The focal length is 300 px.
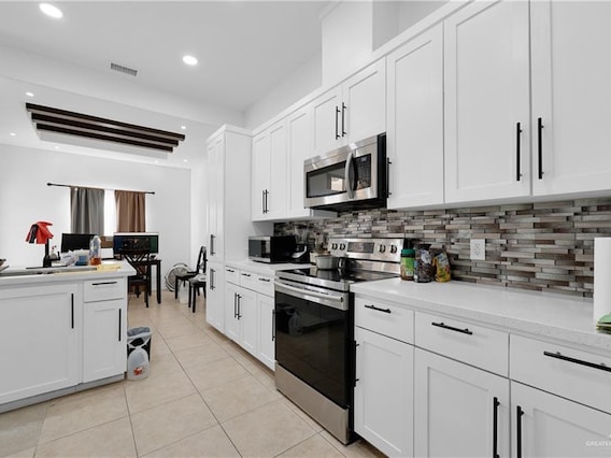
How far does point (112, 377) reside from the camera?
2.34 metres

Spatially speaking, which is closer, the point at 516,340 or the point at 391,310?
the point at 516,340

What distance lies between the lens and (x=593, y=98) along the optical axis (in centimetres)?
111

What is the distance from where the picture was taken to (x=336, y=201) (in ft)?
7.23

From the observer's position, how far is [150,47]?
2.94 meters

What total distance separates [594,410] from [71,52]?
449cm

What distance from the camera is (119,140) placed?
4696 mm

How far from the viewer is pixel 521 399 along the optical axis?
1.04 meters

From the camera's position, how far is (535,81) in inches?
49.2

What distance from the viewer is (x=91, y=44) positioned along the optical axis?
286 cm

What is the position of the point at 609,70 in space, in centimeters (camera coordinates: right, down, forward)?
(110, -57, 107)

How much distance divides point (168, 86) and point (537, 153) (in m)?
3.90

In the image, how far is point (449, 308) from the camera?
1.23 meters

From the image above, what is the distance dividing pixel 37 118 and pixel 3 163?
2184mm

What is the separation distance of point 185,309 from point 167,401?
9.09ft

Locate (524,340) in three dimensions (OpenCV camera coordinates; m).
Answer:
(0.76, 0.39, 1.03)

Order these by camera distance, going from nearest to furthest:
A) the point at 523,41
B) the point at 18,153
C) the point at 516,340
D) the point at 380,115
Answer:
the point at 516,340 < the point at 523,41 < the point at 380,115 < the point at 18,153

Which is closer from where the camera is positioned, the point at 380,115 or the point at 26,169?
the point at 380,115

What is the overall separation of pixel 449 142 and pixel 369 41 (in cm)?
112

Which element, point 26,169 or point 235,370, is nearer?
point 235,370

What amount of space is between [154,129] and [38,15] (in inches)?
76.6

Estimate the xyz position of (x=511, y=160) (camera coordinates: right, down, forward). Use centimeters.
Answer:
(93, -31, 134)

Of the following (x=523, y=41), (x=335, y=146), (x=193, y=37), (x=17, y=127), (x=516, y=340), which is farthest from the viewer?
(x=17, y=127)
